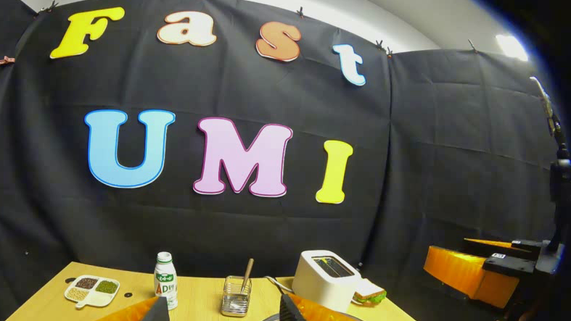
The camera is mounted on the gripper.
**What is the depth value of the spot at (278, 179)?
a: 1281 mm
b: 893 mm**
b

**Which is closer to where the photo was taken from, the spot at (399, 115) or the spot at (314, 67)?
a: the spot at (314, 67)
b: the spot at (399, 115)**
a

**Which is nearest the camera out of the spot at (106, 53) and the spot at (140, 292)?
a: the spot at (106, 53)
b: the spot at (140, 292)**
b

